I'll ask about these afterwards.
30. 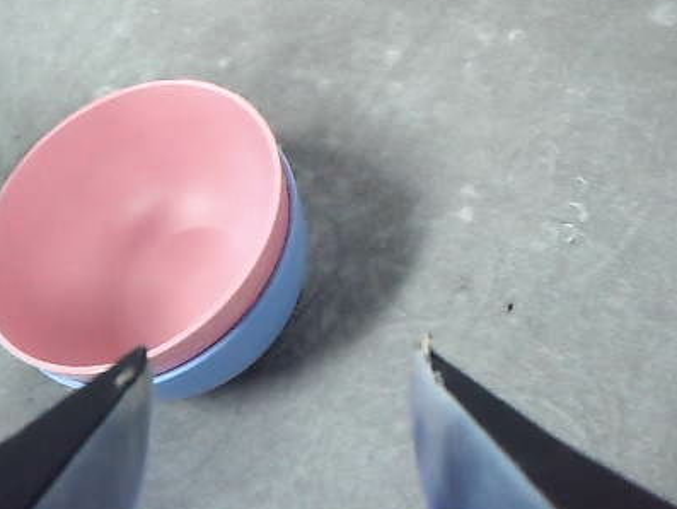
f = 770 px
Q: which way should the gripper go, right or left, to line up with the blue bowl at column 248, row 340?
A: left
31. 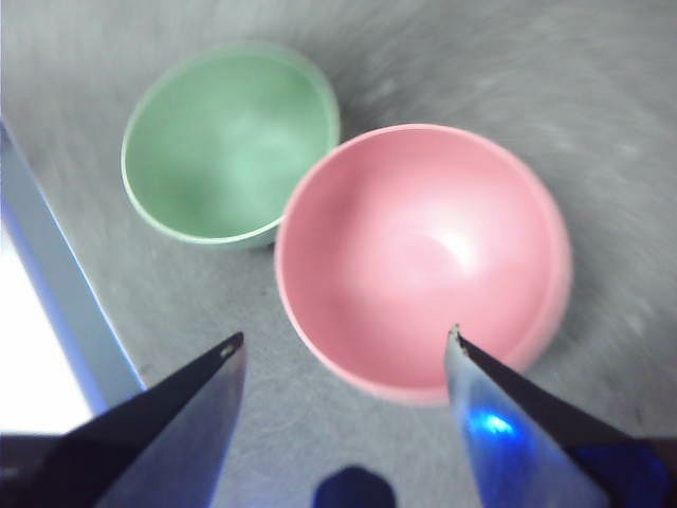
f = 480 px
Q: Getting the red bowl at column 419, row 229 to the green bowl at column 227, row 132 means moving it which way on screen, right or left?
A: left
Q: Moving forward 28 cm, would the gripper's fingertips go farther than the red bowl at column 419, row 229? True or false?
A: true
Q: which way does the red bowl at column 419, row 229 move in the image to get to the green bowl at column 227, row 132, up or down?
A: up
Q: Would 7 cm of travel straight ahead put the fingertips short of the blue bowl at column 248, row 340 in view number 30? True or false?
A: true
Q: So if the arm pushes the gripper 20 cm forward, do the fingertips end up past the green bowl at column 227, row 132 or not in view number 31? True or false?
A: false
